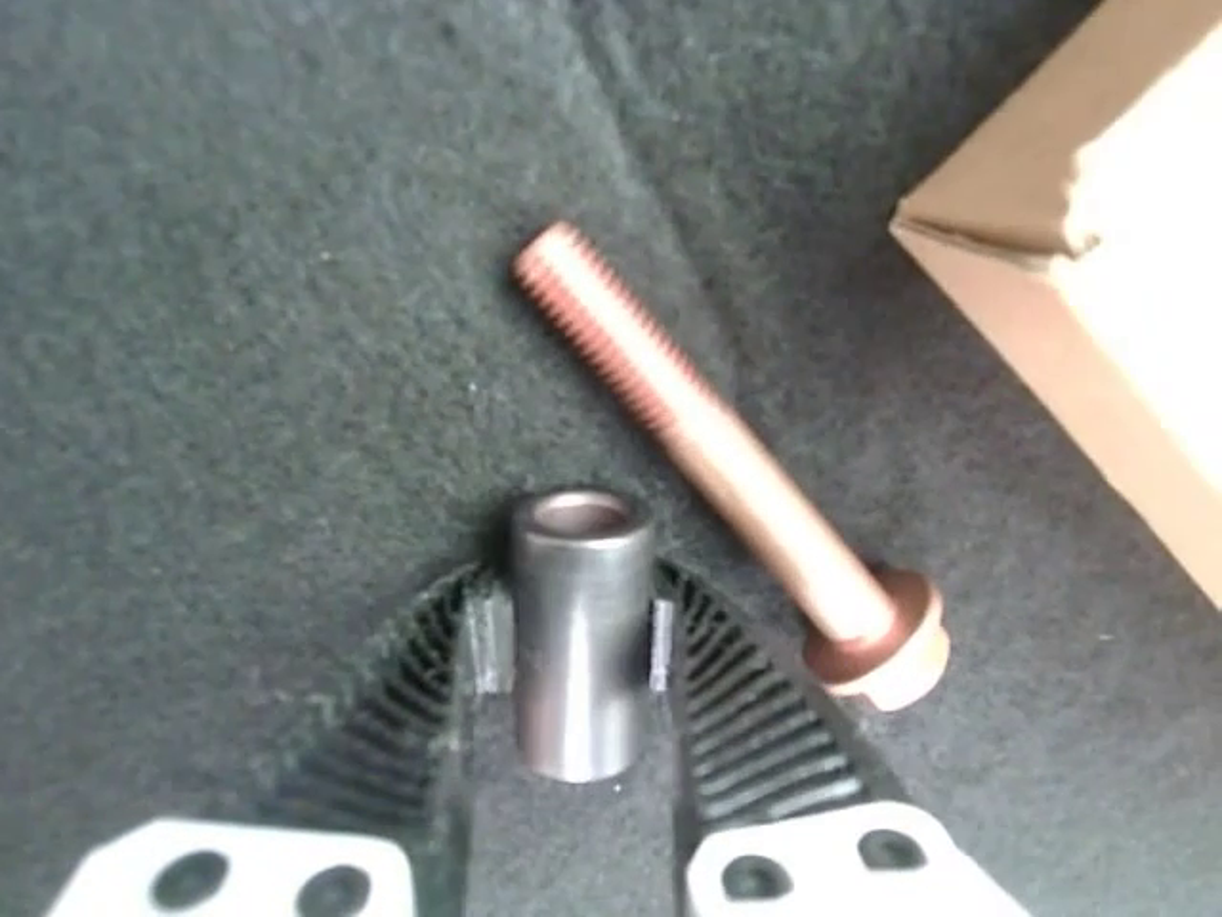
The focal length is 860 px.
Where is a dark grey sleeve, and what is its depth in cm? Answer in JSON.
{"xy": [575, 660], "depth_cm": 11.2}
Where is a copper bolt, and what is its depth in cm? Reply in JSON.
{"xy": [736, 480], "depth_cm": 11.3}
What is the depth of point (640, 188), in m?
0.11
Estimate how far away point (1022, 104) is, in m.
0.10
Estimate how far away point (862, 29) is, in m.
0.10
